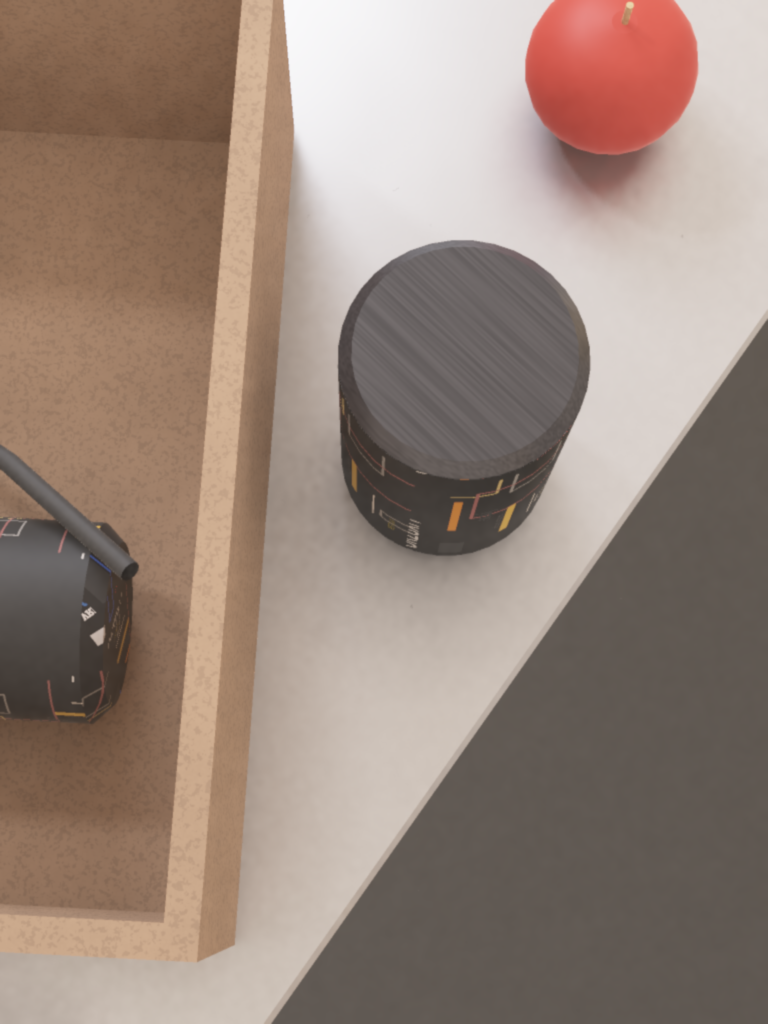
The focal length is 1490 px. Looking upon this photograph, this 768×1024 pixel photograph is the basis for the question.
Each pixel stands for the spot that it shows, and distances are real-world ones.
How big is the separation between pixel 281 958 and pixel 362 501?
155 millimetres

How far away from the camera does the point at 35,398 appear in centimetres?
53.7

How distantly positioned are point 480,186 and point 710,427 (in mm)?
906

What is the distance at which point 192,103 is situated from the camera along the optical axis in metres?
0.536

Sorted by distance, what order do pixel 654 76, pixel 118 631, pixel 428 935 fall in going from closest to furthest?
pixel 118 631 < pixel 654 76 < pixel 428 935

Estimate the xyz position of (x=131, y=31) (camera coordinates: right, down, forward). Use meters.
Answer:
(-0.083, -0.159, 0.492)

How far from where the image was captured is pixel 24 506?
0.527 m

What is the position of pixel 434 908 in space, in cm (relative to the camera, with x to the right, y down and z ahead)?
(4.5, 35.0, 131.3)

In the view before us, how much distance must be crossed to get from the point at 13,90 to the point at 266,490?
6.70 inches

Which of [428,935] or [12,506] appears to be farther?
[428,935]

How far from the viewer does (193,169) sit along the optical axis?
56.1 centimetres

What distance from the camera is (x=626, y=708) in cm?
135.9

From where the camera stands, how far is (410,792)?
20.01 inches

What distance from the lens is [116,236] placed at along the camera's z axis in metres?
0.553

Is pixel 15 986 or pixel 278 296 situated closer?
pixel 15 986

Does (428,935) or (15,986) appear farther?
(428,935)

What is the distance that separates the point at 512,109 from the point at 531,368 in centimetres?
18.2

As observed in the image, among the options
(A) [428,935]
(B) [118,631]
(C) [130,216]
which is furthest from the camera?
(A) [428,935]

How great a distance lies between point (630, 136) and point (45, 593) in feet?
0.857

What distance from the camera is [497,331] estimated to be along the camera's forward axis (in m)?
0.433

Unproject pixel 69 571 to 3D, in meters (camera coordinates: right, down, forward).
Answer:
(-0.097, 0.018, 0.457)

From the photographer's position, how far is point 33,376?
1.770 ft

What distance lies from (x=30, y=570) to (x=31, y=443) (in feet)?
0.293
